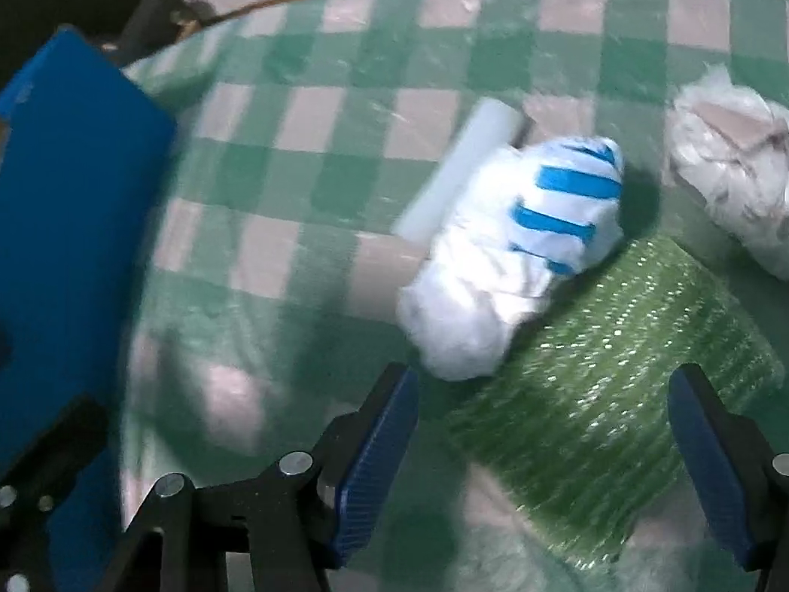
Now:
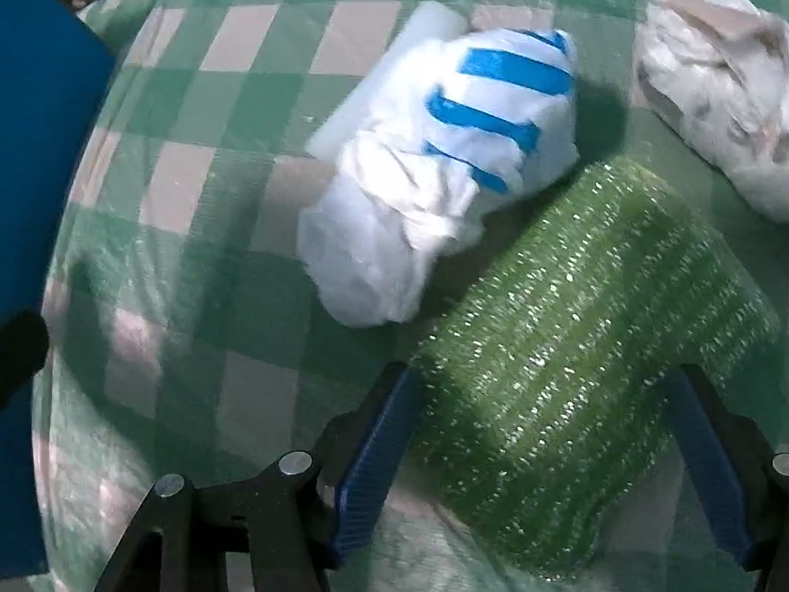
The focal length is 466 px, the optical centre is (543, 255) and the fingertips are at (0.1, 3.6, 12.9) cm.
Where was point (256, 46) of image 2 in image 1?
[328, 128]
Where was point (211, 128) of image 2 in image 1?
[295, 204]
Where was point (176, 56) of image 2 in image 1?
[249, 132]
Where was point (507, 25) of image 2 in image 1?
[560, 125]
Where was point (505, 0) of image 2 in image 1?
[552, 90]
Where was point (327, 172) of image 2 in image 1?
[413, 251]
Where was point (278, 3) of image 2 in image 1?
[343, 86]
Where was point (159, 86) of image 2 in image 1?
[237, 161]
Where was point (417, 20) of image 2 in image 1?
[481, 116]
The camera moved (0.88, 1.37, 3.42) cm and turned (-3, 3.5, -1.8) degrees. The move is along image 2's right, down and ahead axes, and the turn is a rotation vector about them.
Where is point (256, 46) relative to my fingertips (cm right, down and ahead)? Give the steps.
Same point in image 1: (328, 128)
Lens distortion: too large to triangulate
Depth by eye ≈ 15.1 cm
Right of the camera ≈ -11.9 cm
Down from the camera ≈ -8.6 cm
Offset = (right, down, depth) − fingertips = (-11.9, -8.6, 15.1) − (0.1, 3.6, 12.9) = (-12.0, -12.2, 2.2) cm
Between the fingers? no
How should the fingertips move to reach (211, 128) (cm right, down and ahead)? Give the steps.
Same point in image 1: (295, 204)
Lens distortion: too large to triangulate
Depth by eye ≈ 14.3 cm
Right of the camera ≈ -13.0 cm
Down from the camera ≈ -5.0 cm
Offset = (right, down, depth) − fingertips = (-13.0, -5.0, 14.3) − (0.1, 3.6, 12.9) = (-13.1, -8.6, 1.4) cm
Between the fingers? no
